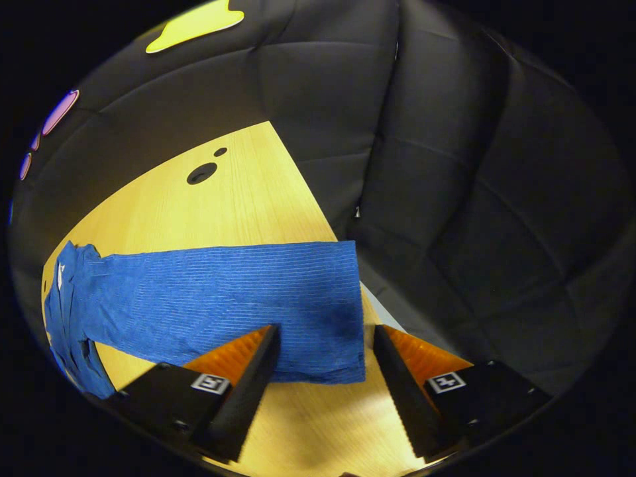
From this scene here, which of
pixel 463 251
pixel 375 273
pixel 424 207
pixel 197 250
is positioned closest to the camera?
pixel 197 250

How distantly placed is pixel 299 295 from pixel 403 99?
482 mm

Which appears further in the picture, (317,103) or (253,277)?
(317,103)

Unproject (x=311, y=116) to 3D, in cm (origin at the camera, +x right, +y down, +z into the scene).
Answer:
(-1.7, -30.1, 39.2)

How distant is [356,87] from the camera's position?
34.3 centimetres

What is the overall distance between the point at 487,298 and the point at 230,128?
2.489ft

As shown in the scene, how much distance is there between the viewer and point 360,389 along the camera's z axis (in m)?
0.113

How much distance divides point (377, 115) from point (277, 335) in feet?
1.774

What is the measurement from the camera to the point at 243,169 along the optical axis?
0.919ft

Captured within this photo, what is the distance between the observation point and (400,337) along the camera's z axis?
0.368 ft

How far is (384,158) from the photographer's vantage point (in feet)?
1.629

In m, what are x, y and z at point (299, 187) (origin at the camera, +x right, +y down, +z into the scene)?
(-0.021, -0.067, 0.238)

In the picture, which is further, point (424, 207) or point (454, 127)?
point (424, 207)

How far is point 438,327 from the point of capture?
603 millimetres

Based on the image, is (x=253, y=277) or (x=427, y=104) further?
(x=427, y=104)

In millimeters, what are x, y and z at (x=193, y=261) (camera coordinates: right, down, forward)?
(-124, 25, 184)

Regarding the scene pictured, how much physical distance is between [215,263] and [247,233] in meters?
0.047

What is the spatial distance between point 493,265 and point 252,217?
50.5 cm

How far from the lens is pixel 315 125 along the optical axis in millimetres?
417

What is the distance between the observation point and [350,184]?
0.625 metres

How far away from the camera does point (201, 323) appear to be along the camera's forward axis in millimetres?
146

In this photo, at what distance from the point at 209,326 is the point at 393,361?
141 millimetres

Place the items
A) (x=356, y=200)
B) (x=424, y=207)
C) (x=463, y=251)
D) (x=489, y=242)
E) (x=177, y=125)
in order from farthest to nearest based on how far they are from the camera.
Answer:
(x=356, y=200) → (x=424, y=207) → (x=463, y=251) → (x=489, y=242) → (x=177, y=125)
